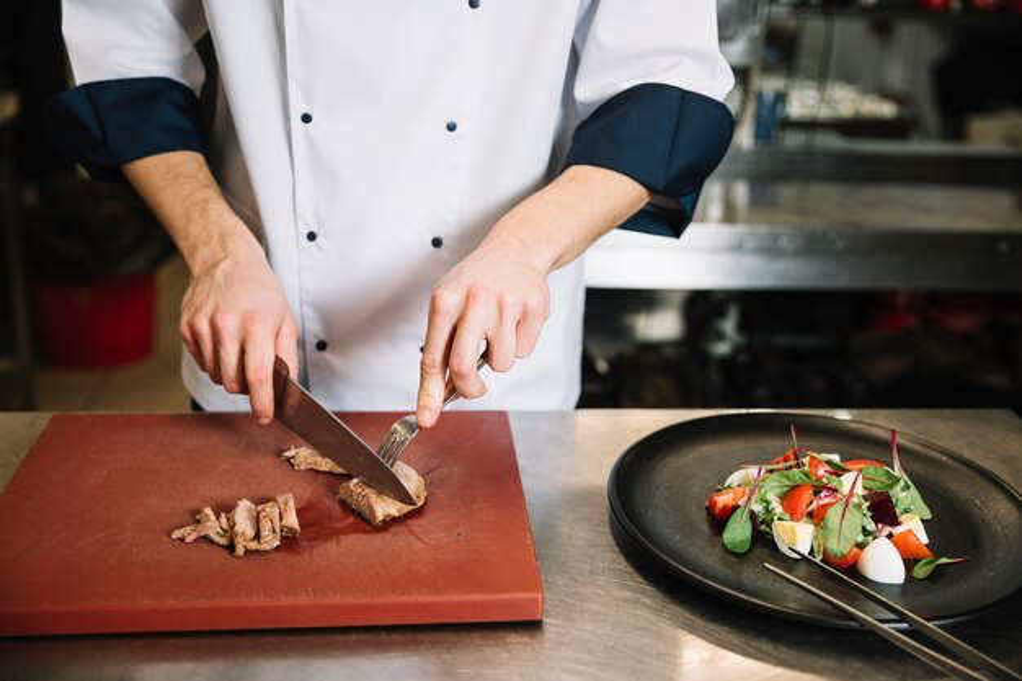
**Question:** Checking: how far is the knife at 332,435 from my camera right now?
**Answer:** It's roughly 1375 millimeters from the lens.

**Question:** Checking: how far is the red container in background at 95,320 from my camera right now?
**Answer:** It's roughly 3652 millimeters from the lens.

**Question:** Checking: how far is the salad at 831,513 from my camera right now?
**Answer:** It's roughly 1312 millimeters from the lens.

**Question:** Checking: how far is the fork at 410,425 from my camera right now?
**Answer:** It's roughly 1426 millimeters from the lens.

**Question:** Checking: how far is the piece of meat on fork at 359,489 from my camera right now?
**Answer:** It's roughly 1368 millimeters from the lens.

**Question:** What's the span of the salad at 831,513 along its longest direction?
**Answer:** About 202 millimeters.

